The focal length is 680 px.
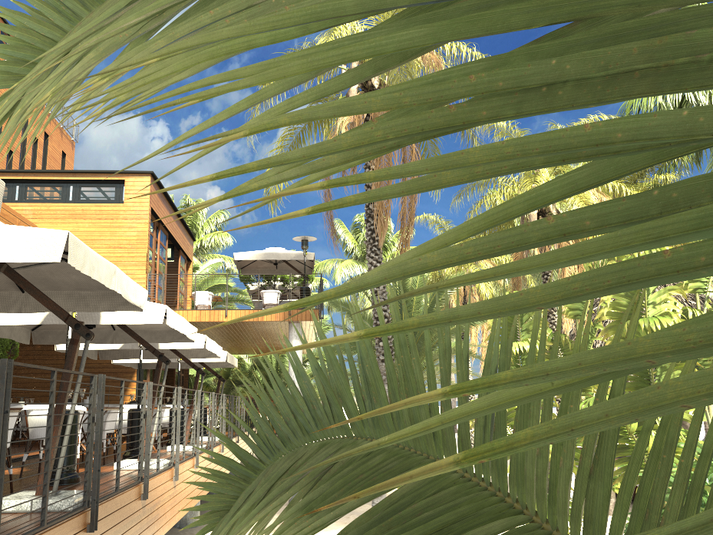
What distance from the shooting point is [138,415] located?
10029 mm

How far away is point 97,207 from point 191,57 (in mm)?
19299

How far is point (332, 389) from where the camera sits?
1.29 m

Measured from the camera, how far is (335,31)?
1423 centimetres

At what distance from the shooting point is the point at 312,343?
21cm

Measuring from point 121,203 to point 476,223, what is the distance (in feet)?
63.4

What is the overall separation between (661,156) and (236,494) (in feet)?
5.36

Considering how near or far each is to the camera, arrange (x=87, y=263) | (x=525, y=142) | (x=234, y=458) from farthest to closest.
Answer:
(x=234, y=458), (x=87, y=263), (x=525, y=142)

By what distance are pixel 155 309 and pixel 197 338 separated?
3.38 m

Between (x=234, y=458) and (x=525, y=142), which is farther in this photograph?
(x=234, y=458)

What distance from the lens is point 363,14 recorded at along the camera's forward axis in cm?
43

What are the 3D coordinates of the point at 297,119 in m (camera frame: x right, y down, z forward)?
(-0.02, -0.06, 0.27)

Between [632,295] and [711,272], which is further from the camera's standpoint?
[632,295]

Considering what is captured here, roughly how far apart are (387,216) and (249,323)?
19.7 feet

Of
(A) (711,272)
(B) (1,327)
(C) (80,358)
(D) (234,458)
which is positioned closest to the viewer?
(A) (711,272)

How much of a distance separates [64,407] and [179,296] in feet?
62.2

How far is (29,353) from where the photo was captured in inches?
688

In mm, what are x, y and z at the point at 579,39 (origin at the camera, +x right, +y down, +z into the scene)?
(107, -110, 328)

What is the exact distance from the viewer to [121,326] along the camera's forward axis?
8800mm

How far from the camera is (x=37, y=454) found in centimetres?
1084

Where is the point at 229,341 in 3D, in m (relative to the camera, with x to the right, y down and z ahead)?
(-4.44, 2.57, 23.67)

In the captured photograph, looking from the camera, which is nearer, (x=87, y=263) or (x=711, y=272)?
(x=711, y=272)

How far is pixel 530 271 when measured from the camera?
222mm
